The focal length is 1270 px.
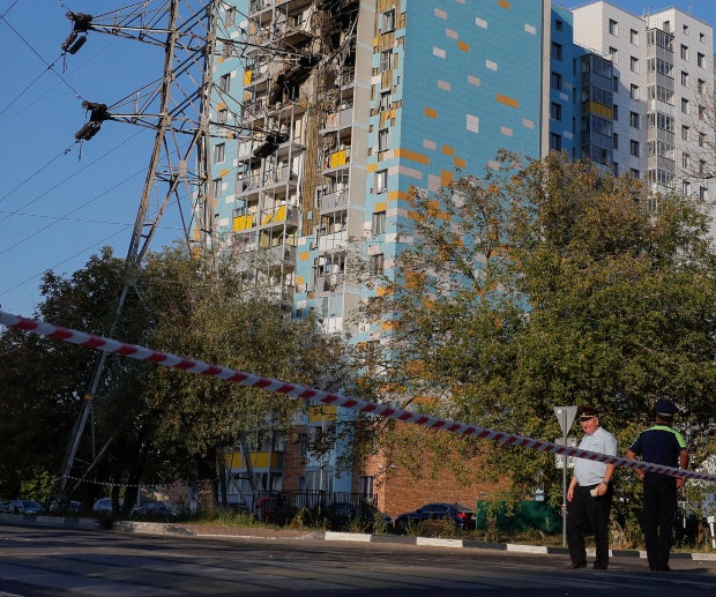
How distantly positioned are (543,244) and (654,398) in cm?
486

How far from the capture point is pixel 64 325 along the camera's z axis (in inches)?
1728

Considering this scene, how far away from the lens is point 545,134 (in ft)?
244

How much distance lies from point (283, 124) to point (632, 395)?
166 feet

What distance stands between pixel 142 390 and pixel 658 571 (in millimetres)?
26413

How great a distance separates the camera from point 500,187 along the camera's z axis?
3508 cm

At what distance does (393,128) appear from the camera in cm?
6726

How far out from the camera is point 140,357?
751 centimetres

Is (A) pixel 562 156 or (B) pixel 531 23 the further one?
(B) pixel 531 23

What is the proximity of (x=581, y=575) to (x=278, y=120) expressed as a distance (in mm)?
66622

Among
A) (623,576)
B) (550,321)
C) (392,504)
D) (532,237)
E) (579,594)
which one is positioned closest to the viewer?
(579,594)

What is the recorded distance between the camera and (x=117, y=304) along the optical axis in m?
38.0

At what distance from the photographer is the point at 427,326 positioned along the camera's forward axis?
31579 millimetres

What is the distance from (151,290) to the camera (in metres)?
39.9

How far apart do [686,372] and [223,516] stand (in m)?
12.6

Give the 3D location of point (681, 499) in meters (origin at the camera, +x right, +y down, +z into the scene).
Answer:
(6.75, 4.18, 26.48)

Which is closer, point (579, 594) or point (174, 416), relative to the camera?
point (579, 594)

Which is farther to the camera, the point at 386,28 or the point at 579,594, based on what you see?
the point at 386,28

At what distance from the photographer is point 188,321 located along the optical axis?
39.0 metres

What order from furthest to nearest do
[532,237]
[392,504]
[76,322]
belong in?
[392,504] → [76,322] → [532,237]

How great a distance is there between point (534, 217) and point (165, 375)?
11.5 m

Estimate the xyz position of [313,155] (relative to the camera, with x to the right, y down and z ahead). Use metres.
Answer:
(-2.56, -8.22, 72.59)

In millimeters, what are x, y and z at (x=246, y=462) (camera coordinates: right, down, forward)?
(-3304, 4859, 38358)
